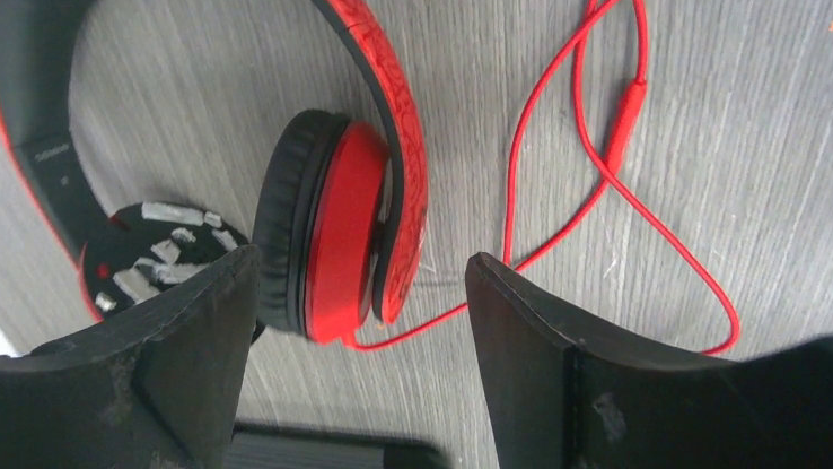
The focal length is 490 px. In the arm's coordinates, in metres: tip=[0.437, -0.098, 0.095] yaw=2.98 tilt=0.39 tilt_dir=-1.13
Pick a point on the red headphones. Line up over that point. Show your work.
Red headphones: pixel (322, 231)
Going straight down, the gripper lands at: (368, 244)
Offset right in the picture: about -0.013 m
Offset up in the picture: about 0.007 m
Picture right, in the arm's axes = (cos(yaw), sin(yaw)) = (cos(2.98), sin(2.98)) = (-0.987, 0.161)
Picture up, in the arm's axes = (-sin(yaw), cos(yaw)) = (-0.161, -0.987)
Move = offset right * picture right + offset up * picture up = -0.013 * (-0.987, 0.161) + 0.007 * (-0.161, -0.987) = (0.012, -0.009) m
Goal = tip + move = (0.437, -0.098) + (0.012, -0.009) = (0.449, -0.107) m
Distance to move = sqrt(0.012^2 + (-0.009)^2) = 0.015 m
Lined up already (within 0.02 m)? 0.015 < 0.02, so yes
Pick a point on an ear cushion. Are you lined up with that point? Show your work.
Ear cushion: pixel (295, 175)
Going straight down, the gripper lands at: (368, 244)
Offset right in the picture: about -0.026 m
Offset up in the picture: about 0.018 m
Picture right, in the arm's axes = (cos(yaw), sin(yaw)) = (cos(2.98), sin(2.98)) = (-0.987, 0.161)
Picture up, in the arm's axes = (-sin(yaw), cos(yaw)) = (-0.161, -0.987)
Move = offset right * picture right + offset up * picture up = -0.026 * (-0.987, 0.161) + 0.018 * (-0.161, -0.987) = (0.023, -0.022) m
Goal = tip + move = (0.437, -0.098) + (0.023, -0.022) = (0.460, -0.120) m
Distance to move = sqrt(0.023^2 + (-0.022)^2) = 0.032 m
Lined up (within 0.02 m)? 0.032 >= 0.02, so no
